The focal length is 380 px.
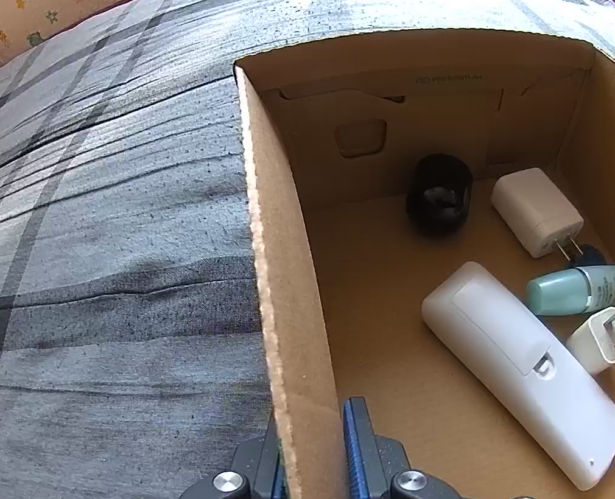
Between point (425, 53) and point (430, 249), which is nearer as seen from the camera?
point (425, 53)

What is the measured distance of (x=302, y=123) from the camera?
19.4cm

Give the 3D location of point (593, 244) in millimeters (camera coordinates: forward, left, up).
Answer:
(199, -191, 13)

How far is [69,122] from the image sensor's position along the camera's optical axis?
0.420 meters

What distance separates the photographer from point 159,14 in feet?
1.863

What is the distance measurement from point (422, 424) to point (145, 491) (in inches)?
5.96

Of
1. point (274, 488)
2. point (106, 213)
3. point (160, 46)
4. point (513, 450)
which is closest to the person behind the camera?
point (274, 488)

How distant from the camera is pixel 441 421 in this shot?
0.518 ft

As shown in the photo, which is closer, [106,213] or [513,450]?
[513,450]

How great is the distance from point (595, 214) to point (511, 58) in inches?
4.78

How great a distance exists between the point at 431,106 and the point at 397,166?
45mm

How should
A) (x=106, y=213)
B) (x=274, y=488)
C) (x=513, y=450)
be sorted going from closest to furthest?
(x=274, y=488), (x=513, y=450), (x=106, y=213)

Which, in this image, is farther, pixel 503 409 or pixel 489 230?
pixel 489 230

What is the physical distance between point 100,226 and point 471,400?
0.300 metres

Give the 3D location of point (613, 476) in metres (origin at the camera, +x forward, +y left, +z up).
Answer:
(0.119, -0.163, -0.109)

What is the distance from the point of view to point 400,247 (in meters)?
0.217

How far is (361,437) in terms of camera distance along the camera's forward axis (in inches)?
3.52

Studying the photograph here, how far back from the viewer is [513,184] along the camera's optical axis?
20.4 cm

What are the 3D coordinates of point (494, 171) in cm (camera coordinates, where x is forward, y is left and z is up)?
(23.7, -12.9, 5.9)

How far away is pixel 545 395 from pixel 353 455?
115 mm

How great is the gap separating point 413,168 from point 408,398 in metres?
0.139

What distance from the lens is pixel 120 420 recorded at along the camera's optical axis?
0.600 feet

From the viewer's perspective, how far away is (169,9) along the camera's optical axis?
0.570 metres
